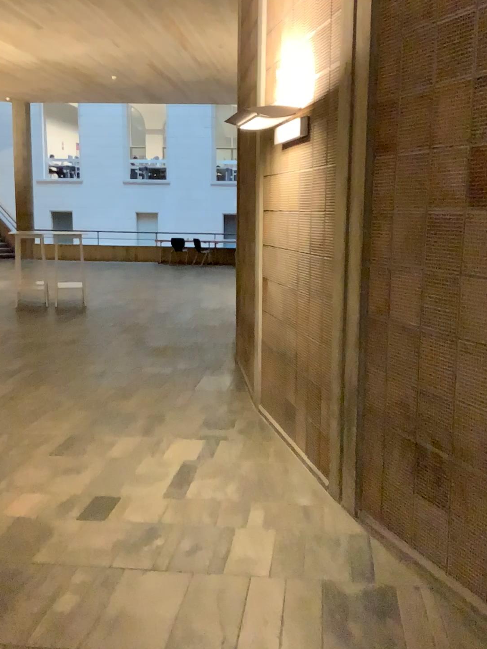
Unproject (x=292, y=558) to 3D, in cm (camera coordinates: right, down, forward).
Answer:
(22, 106, 325)

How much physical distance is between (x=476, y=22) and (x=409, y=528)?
2134mm

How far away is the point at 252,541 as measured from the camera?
3.41 metres

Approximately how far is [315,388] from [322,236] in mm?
881

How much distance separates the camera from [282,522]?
11.9 feet

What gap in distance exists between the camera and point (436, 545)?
9.95ft

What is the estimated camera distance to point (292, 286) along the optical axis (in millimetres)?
4623

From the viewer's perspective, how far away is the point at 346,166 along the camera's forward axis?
369cm

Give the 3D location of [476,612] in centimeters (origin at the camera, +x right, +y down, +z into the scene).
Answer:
(90, 111, 275)

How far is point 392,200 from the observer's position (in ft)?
10.6

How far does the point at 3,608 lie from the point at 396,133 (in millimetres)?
2572

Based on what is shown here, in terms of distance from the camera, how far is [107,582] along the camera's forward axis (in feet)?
9.93

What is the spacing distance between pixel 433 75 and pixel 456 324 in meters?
1.02

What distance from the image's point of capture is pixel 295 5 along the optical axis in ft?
13.1

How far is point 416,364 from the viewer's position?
3.12 metres

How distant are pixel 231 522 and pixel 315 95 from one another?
233cm

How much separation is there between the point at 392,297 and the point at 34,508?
212 centimetres

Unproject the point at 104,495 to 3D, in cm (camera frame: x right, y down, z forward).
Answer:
(-75, 92, 391)
